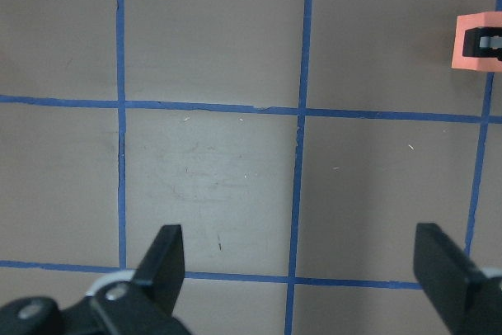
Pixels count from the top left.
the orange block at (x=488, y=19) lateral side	Right.
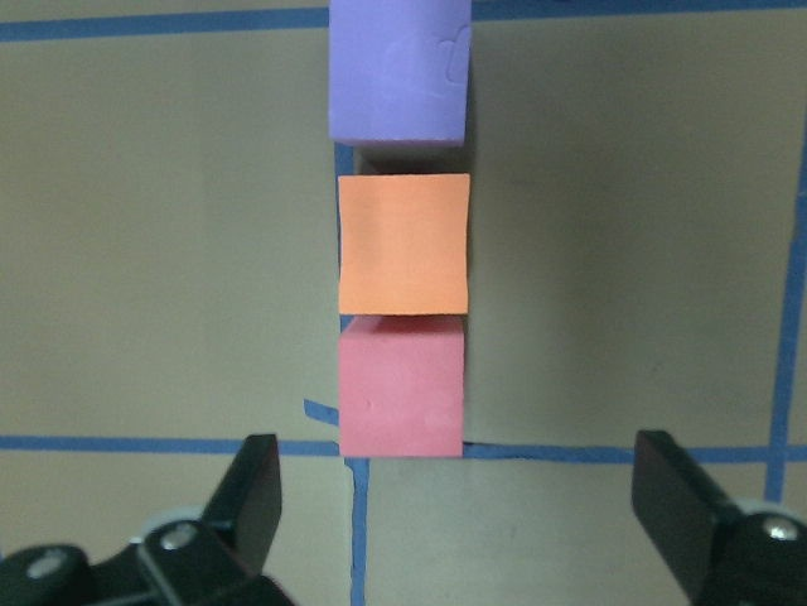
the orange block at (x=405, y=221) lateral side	Left.
